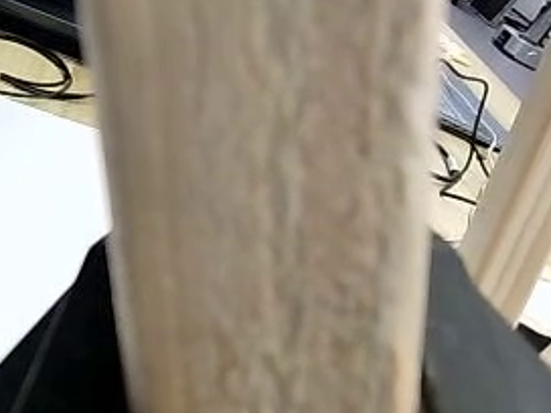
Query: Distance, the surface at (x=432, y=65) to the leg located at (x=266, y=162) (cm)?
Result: 1.5
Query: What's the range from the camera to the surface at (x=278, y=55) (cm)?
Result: 4.7
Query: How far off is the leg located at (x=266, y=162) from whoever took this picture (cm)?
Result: 5.0
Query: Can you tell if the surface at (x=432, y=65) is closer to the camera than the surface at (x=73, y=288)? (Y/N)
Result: Y
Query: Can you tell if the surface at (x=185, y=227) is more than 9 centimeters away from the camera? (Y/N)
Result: N
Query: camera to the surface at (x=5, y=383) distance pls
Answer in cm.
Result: 6.1
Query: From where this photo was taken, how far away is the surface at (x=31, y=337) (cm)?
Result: 6.5
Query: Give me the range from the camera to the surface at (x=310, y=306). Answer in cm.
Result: 5.4
